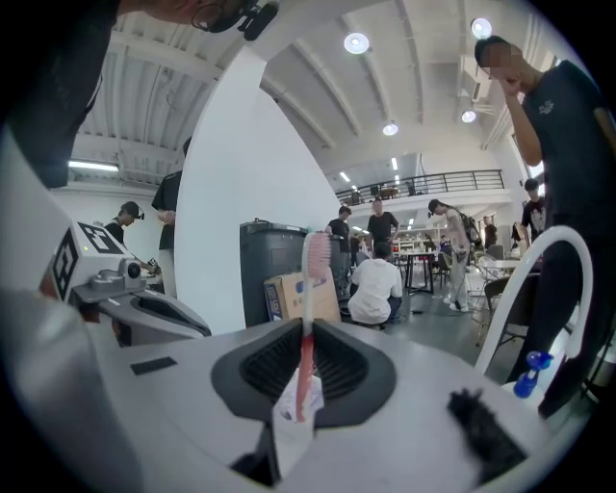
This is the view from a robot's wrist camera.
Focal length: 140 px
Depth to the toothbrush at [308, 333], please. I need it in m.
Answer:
0.101 metres.
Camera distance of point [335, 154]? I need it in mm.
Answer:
5579 millimetres.
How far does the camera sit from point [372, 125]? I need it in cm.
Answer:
437.4 centimetres.
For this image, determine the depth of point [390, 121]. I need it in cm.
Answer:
389.7 centimetres.
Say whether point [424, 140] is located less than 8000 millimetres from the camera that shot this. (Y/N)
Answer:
Y.
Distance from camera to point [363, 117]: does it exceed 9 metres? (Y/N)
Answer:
N.
